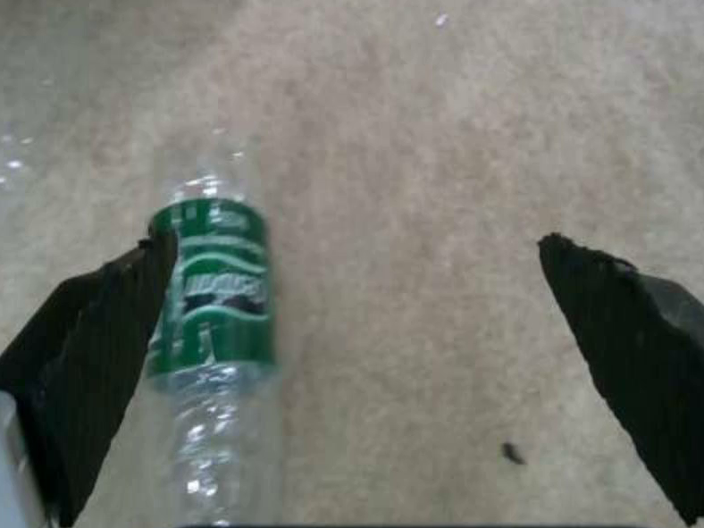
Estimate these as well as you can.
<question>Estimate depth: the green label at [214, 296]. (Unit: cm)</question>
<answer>Around 17.0 centimeters.</answer>
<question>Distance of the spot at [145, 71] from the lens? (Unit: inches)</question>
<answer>10.6 inches or so.</answer>
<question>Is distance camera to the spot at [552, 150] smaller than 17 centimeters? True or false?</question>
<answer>False</answer>
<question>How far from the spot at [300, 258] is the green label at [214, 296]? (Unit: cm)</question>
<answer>Roughly 8.3 centimeters.</answer>
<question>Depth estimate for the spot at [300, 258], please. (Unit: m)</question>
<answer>About 0.248 meters.</answer>
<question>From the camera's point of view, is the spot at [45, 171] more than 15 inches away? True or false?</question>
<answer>False</answer>
